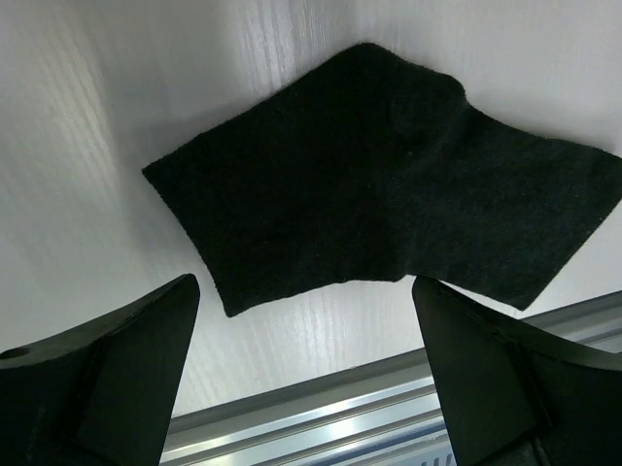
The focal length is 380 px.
<question>Need the farther of the surface at (440, 383) and the surface at (232, 183) from the camera.</question>
<answer>Of the pair the surface at (440, 383) and the surface at (232, 183), the one farther out is the surface at (232, 183).</answer>
<question>What distance separates the surface at (272, 388) from the camera?</question>
<answer>In this image, the depth of the surface at (272, 388) is roughly 21.1 cm.</answer>
<question>How far does the surface at (397, 300) lie from the point of view of this shot?</question>
<answer>The camera is separated from the surface at (397, 300) by 20.1 cm.</answer>
